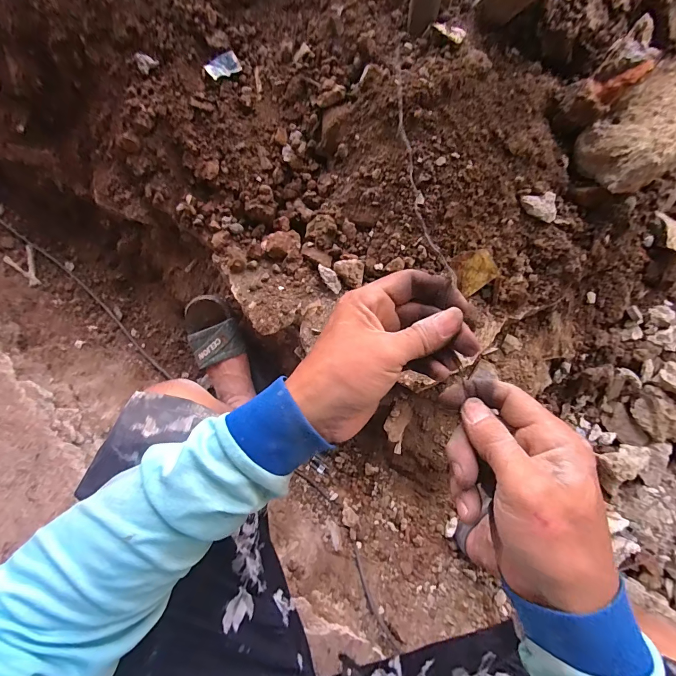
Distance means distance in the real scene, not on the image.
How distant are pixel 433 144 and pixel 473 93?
9.6cm

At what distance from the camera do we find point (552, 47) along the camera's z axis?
0.606 metres

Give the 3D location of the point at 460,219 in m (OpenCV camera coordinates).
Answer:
(0.203, -0.197, 0.595)

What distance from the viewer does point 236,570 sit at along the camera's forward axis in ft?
1.118

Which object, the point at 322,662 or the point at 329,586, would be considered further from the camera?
the point at 329,586

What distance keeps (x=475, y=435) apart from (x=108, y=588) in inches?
9.44

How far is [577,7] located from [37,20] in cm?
87.6

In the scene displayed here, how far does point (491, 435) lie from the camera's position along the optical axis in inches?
8.56

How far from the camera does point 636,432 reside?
0.767m

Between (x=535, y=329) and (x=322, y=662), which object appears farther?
(x=535, y=329)

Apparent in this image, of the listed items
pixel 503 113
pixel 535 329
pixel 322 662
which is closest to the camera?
pixel 322 662

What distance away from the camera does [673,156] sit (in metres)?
0.542

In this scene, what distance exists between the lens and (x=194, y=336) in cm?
71.7

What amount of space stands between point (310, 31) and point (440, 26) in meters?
0.213

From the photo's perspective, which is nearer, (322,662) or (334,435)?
(334,435)

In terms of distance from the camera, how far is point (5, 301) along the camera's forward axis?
850mm

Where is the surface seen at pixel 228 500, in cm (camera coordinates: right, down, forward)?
(-6.9, 10.2, 22.3)

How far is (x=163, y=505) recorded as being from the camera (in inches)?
8.39

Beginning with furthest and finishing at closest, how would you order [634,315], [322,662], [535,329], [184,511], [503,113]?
[634,315] > [535,329] > [503,113] > [322,662] > [184,511]

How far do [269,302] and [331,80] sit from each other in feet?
1.264

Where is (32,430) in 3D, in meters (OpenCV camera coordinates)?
(-0.480, 0.145, 0.561)

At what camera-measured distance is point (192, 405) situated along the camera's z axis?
1.013ft

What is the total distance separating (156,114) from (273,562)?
71.2cm
